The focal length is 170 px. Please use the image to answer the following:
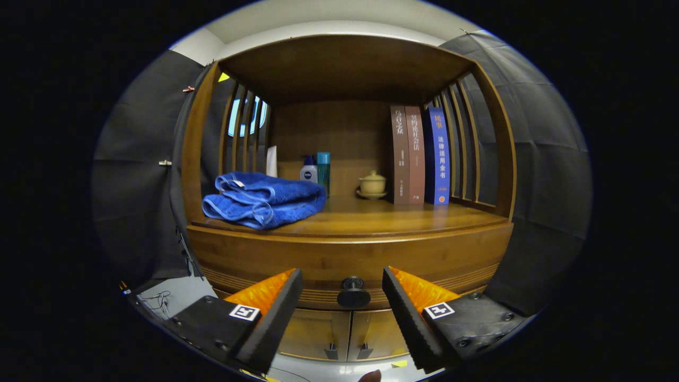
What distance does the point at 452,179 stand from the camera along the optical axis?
0.379m

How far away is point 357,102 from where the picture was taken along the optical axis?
0.496m

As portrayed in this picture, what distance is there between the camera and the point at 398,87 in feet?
1.251

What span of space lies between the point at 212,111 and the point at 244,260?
3.870ft

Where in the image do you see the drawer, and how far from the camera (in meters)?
(350, 260), 0.194 meters

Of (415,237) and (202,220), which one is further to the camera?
(202,220)

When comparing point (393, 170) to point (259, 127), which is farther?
point (259, 127)

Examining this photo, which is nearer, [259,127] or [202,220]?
[202,220]

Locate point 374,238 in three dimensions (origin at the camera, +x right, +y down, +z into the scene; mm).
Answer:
(37, 54, 196)

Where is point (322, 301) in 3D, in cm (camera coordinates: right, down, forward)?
(-2.8, 16.0, 19.4)

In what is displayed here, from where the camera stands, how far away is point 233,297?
75 millimetres

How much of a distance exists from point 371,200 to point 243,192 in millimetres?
300

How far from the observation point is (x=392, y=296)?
0.345ft

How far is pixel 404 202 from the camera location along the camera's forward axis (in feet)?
1.247

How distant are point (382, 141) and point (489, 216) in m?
0.401

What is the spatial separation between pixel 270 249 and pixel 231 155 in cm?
28.7

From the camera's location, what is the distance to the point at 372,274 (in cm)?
19.3

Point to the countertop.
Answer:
(382, 215)

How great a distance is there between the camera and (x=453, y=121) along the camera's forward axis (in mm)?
371
